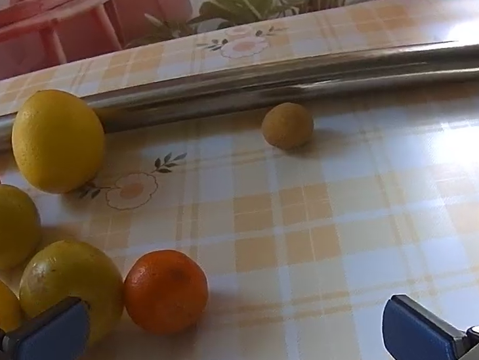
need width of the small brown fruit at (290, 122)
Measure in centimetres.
2.8 centimetres.
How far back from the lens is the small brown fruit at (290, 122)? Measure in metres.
0.264 metres.
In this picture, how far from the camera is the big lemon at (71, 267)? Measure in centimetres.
18.8 centimetres.
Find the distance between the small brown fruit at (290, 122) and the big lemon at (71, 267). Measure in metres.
0.139 metres.
